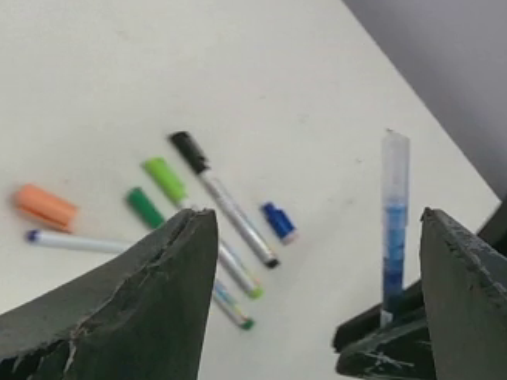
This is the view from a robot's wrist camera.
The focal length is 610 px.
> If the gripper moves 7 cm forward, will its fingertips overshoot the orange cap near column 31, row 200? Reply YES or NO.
NO
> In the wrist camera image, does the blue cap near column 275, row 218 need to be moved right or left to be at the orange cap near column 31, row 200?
left
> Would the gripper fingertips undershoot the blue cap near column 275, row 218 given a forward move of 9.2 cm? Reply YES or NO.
YES
